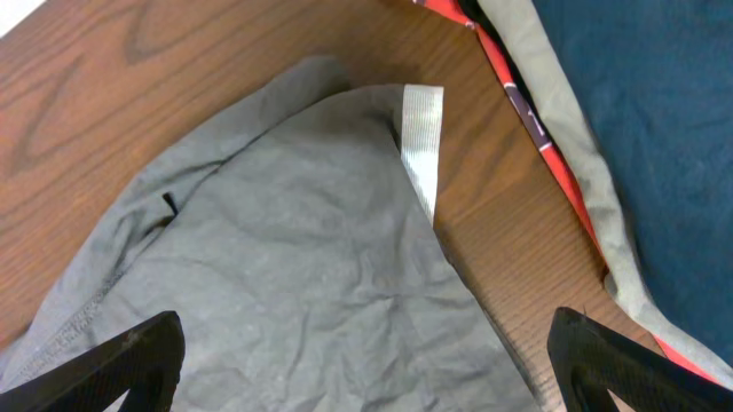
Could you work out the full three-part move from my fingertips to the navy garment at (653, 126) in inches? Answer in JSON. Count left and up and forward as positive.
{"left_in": -5.9, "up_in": 1.1, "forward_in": 4.8}
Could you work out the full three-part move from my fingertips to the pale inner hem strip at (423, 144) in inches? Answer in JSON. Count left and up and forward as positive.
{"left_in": -1.3, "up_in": 0.5, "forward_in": 5.6}
